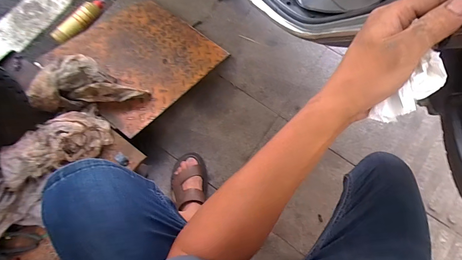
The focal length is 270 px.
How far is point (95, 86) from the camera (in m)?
0.646
